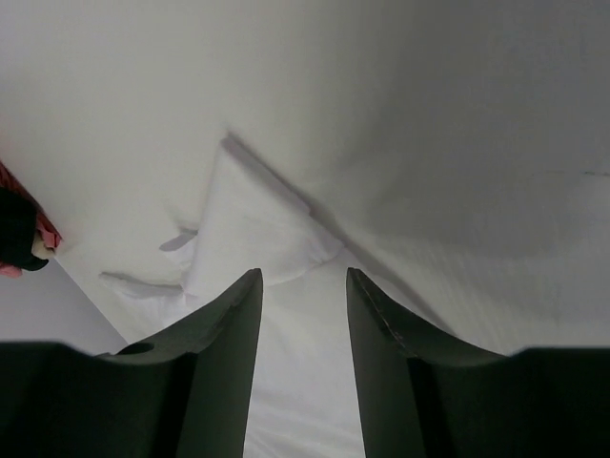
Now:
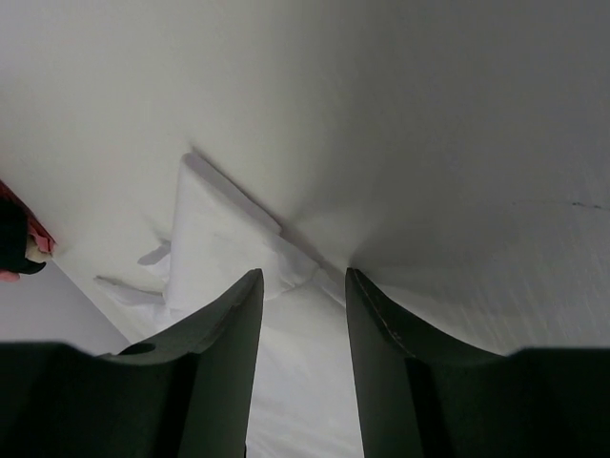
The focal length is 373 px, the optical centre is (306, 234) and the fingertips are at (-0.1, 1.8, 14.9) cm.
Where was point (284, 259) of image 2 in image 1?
[312, 237]
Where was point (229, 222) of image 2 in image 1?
[260, 204]
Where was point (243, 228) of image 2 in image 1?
[272, 210]
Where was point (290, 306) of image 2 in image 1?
[316, 283]
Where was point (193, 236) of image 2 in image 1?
[220, 220]
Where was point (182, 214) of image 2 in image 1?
[211, 198]
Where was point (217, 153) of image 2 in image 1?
[253, 138]
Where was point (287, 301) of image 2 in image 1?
[314, 276]
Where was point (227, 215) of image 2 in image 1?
[257, 197]
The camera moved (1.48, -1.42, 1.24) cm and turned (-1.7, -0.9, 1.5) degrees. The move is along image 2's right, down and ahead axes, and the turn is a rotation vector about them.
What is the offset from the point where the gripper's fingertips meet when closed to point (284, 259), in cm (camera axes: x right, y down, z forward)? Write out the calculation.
In image 1: (312, 237)
Lens distortion: small
Without the rotation = (312, 237) rotated by (1.7, 0.9, -1.5) degrees = (318, 226)
Shift in x = 318 - 284 = 34 px
Pixels from centre = 318 - 306 = 12 px
Depth = (focal length · move right - pixels from centre · move ahead) / shift = (373 · 1.48 - 12 · 1.24) / 34 = (552.04 - 14.88) / 34 = 537.16 / 34 = 15.8 cm
Right of the camera = (x - centre x) · depth / focal length = (284 - 306) · 15.8 / 373 = -0.9 cm
Down from the camera = (y - centre y) · depth / focal length = (259 - 234) · 15.8 / 373 = 1.1 cm
Offset = (right, down, depth) - fingertips = (-0.9, 1.1, 15.8) - (-0.1, 1.8, 14.9) = (-0.8, -0.7, 0.9) cm
Would the fingertips close on that exact spot? maybe
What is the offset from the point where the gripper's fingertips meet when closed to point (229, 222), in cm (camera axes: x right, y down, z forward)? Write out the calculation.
In image 1: (260, 204)
Lens distortion: small
Without the rotation = (260, 204) rotated by (1.7, 0.9, -1.5) degrees = (265, 194)
Shift in x = 265 - 229 = 36 px
Pixels from centre = 265 - 306 = -41 px
Depth = (focal length · move right - pixels from centre · move ahead) / shift = (373 · 1.48 - (-41) · 1.24) / 36 = (552.04 - (-50.84)) / 36 = 602.88 / 36 = 16.7 cm
Right of the camera = (x - centre x) · depth / focal length = (229 - 306) · 16.7 / 373 = -3.4 cm
Down from the camera = (y - centre y) · depth / focal length = (222 - 234) · 16.7 / 373 = -0.5 cm
Offset = (right, down, depth) - fingertips = (-3.4, -0.5, 16.7) - (-0.1, 1.8, 14.9) = (-3.3, -2.3, 1.8) cm
Would the fingertips close on that exact spot? no
